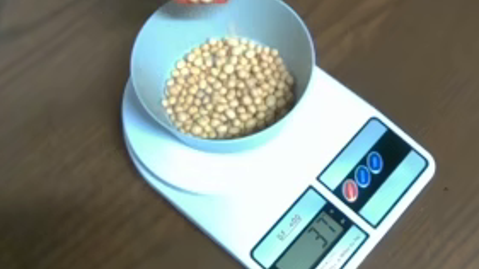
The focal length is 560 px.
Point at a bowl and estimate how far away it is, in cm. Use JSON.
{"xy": [256, 17], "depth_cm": 39.5}
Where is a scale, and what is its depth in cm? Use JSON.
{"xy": [297, 201], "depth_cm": 39.6}
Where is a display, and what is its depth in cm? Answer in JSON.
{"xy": [321, 235], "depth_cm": 39.2}
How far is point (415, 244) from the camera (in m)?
0.407
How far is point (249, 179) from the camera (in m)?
0.393
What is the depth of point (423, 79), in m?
0.453
